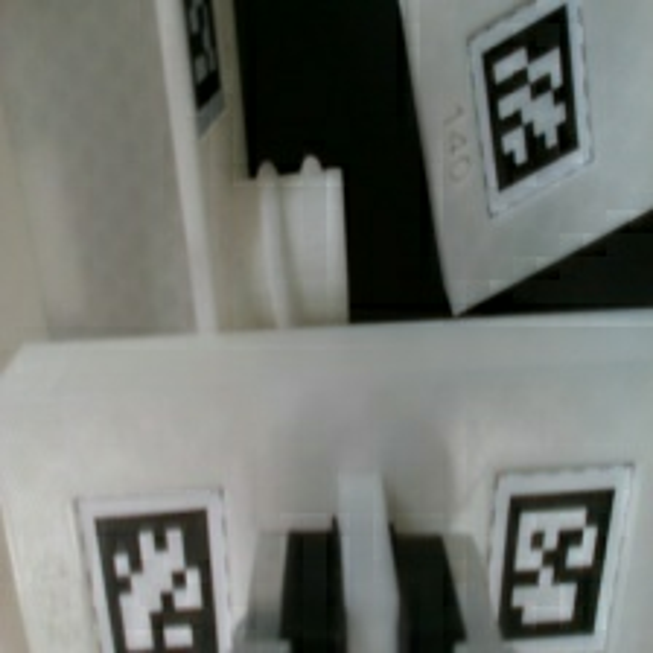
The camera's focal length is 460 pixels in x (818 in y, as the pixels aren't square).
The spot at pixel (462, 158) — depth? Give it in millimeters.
115

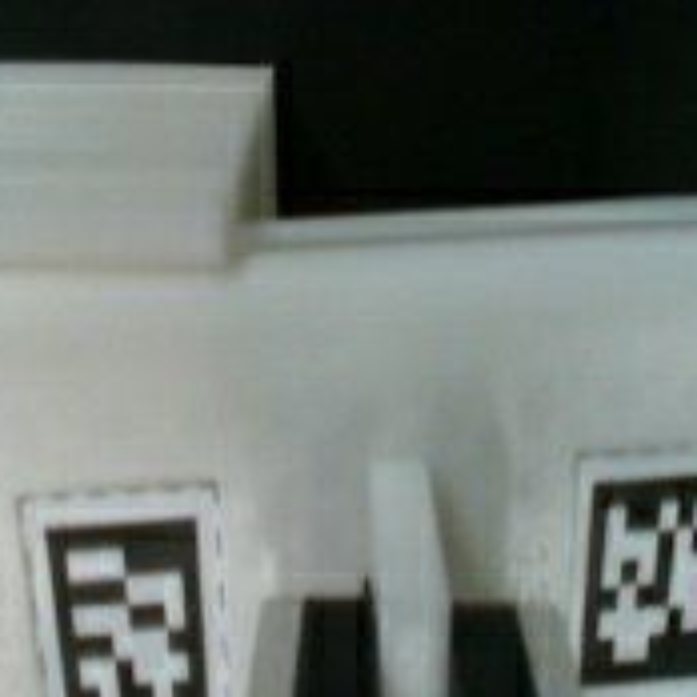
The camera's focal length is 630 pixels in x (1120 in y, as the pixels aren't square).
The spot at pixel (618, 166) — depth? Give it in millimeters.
134

